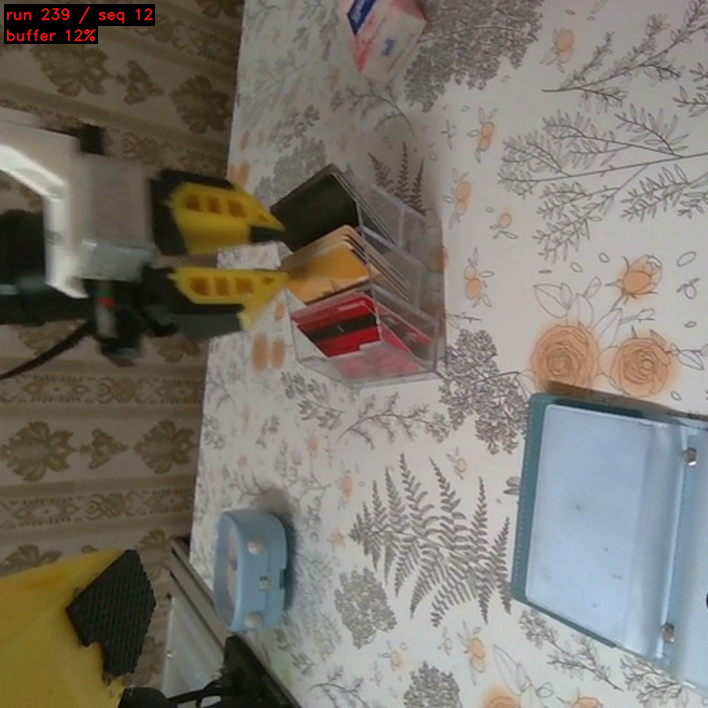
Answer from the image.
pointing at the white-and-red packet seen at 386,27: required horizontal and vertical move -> Translate 2.3 cm to the left and 10.7 cm up.
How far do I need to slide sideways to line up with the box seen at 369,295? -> Close to 3.1 cm to the left.
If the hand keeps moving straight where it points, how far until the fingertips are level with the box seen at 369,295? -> Roughly 24.1 cm ahead of the tips.
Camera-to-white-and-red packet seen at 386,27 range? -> Roughly 37.2 cm from the viewpoint.
